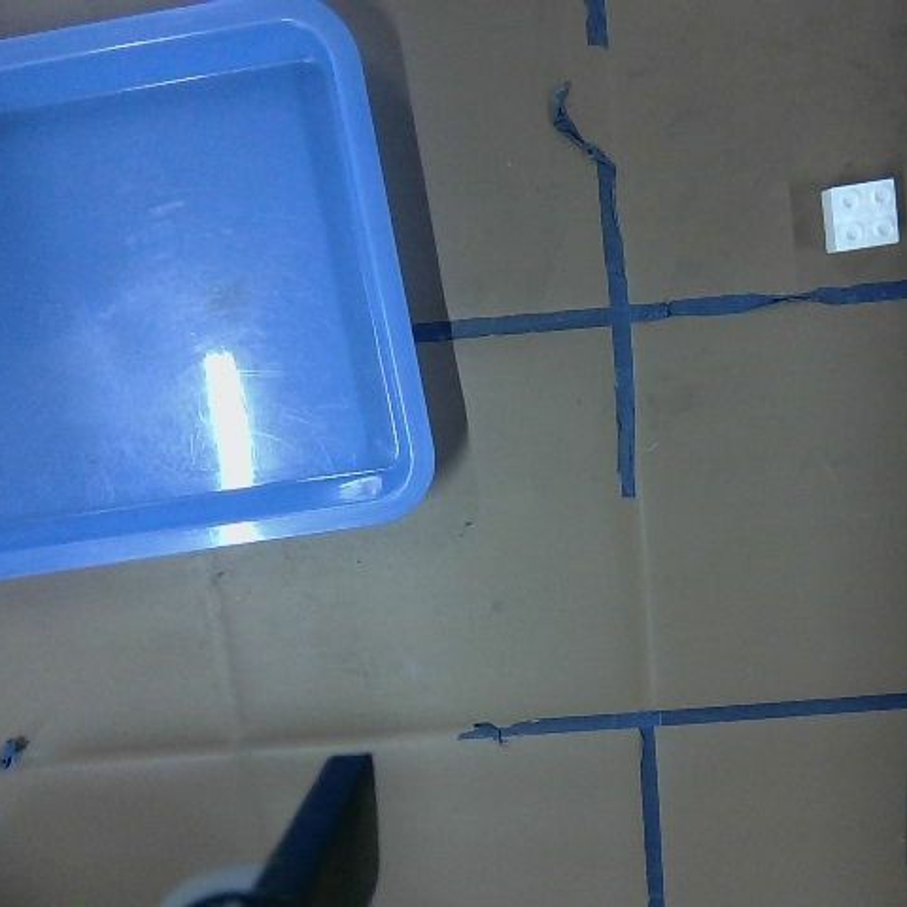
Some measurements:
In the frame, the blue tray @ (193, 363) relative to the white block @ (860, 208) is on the left.
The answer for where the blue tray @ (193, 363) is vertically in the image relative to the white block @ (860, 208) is down.
